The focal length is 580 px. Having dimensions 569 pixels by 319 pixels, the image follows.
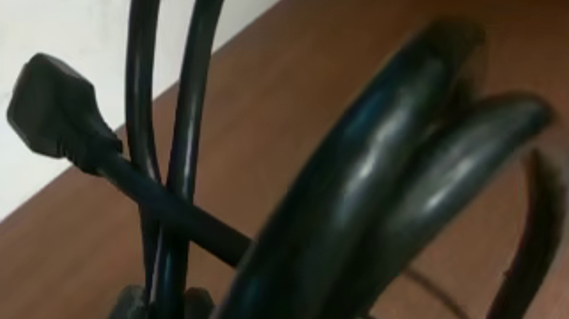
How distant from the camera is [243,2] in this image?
73.5 cm

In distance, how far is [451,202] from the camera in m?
0.068

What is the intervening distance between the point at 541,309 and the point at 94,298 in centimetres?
35.4

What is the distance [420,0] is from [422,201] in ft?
2.446

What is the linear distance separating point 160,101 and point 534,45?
0.422 metres

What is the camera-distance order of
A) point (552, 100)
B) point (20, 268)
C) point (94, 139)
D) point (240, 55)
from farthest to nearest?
point (240, 55) → point (552, 100) → point (20, 268) → point (94, 139)

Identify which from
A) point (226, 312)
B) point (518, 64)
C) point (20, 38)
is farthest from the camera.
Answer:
point (518, 64)

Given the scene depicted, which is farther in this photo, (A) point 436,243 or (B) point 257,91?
(B) point 257,91

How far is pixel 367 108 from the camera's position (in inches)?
2.47

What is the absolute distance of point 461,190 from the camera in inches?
2.69

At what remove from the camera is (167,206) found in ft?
0.327

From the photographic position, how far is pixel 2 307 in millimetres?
496

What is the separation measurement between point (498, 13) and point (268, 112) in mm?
309

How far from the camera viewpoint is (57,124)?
0.371 feet

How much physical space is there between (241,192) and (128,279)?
13.8 centimetres

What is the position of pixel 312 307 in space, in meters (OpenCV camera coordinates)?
(0.002, 0.014, 0.059)

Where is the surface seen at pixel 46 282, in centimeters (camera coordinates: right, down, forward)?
(-21.9, 11.6, 51.3)

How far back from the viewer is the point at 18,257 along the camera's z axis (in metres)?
0.533

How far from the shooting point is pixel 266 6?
0.777 meters

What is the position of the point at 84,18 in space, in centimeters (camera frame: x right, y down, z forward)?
(-19.9, -14.0, 54.2)

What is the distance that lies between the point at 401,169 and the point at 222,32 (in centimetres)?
69.0

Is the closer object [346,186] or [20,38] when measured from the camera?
[346,186]

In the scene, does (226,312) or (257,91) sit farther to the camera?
(257,91)
